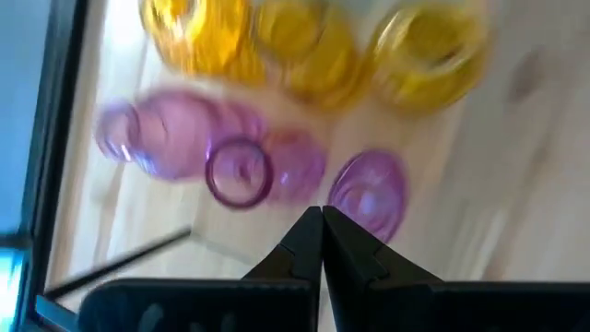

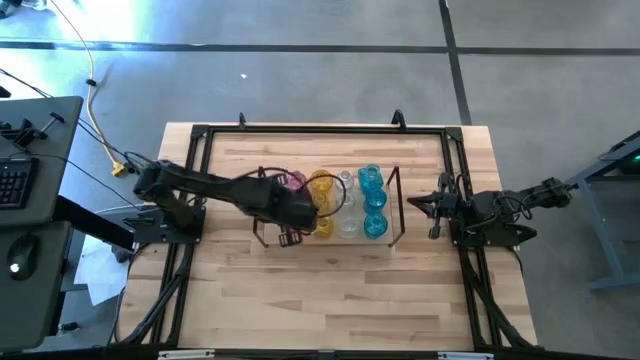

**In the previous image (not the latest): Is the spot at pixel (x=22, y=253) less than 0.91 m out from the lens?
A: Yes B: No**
A

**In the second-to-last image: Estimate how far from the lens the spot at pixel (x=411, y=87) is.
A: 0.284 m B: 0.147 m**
B

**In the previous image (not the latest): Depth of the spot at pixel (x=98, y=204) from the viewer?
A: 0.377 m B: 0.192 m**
A

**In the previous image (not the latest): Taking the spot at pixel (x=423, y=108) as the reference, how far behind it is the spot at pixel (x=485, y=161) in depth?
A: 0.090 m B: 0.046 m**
A

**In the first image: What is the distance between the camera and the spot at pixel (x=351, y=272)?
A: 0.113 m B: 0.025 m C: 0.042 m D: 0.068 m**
D

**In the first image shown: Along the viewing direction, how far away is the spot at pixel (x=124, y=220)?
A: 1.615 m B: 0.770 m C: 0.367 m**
C

